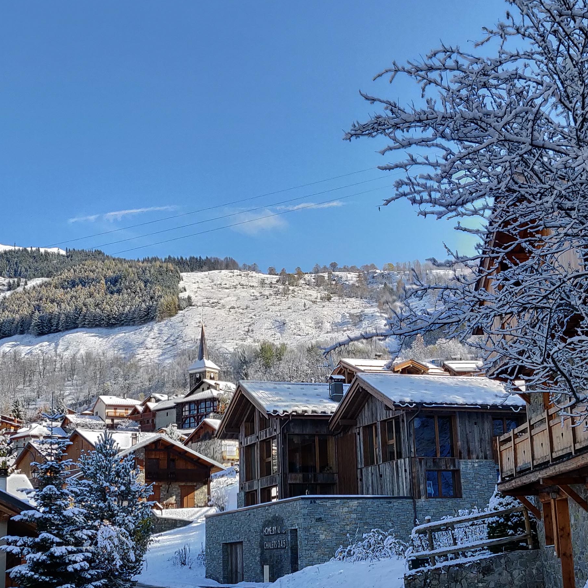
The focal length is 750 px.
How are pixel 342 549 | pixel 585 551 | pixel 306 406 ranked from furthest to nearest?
pixel 306 406 > pixel 342 549 > pixel 585 551

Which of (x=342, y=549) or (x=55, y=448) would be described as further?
(x=342, y=549)

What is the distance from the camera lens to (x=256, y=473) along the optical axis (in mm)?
34448

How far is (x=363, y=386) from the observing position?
29723 millimetres

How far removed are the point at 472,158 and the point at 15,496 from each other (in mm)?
18296

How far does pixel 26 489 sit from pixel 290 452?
14.8 metres

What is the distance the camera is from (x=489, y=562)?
57.6 ft

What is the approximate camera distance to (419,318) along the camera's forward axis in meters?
8.09

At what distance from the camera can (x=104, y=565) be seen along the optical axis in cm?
1929

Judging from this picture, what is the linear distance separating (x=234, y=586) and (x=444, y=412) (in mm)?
10949

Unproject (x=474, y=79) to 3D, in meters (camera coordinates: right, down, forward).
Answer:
(1.68, -1.99, 7.00)

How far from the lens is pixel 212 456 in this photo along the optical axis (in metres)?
67.1

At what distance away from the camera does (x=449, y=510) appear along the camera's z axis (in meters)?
27.7

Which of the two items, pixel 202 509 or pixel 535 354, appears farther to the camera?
pixel 202 509

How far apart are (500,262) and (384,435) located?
2112 cm

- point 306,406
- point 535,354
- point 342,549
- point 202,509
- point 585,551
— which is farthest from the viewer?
point 202,509

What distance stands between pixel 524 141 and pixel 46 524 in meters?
15.5

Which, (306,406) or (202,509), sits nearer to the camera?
(306,406)

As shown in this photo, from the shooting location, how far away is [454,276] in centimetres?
817

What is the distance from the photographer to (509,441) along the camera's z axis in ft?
61.6

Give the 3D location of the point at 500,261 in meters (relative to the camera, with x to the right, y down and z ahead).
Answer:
(2.38, -0.37, 8.70)

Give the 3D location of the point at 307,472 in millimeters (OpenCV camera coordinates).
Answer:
(590, 7575, 32041)

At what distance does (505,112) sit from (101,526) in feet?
53.0
